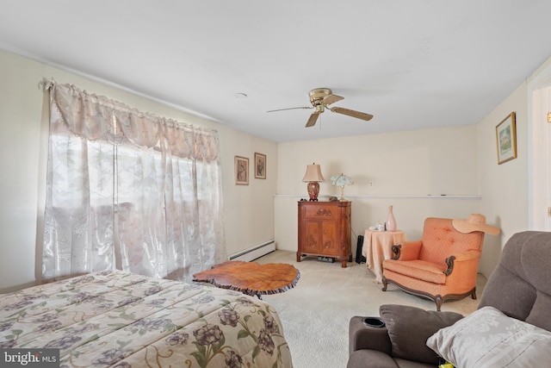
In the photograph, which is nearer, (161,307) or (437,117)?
(161,307)

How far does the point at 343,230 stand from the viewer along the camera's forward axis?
13.9 ft

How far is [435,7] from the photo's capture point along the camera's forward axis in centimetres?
143

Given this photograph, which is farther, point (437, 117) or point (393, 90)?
point (437, 117)

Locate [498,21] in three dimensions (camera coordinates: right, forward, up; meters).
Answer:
(1.34, 1.56, 0.97)

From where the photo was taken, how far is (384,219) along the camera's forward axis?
4.49 m

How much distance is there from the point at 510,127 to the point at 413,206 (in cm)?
190

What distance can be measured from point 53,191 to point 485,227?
4118 mm

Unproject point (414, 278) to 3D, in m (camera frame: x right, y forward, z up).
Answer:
(1.53, 2.85, -1.04)

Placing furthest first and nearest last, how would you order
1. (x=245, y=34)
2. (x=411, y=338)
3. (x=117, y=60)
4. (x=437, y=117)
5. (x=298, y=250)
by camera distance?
(x=298, y=250), (x=437, y=117), (x=117, y=60), (x=245, y=34), (x=411, y=338)

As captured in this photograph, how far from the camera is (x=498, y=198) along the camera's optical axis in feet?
10.2

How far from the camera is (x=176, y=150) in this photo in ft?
9.96

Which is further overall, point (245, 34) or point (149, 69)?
point (149, 69)

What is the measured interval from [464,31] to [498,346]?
1.75 metres

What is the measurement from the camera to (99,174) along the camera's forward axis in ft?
7.57

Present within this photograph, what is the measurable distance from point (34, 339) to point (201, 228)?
226 cm

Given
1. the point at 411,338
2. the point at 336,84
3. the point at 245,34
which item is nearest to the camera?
the point at 411,338

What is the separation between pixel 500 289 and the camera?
4.09 feet

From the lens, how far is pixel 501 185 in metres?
3.00

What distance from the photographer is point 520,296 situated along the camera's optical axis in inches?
45.6

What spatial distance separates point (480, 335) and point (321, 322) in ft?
5.22

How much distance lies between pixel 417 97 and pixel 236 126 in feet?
8.07

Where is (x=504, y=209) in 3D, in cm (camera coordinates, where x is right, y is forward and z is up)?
(259, 294, -29)
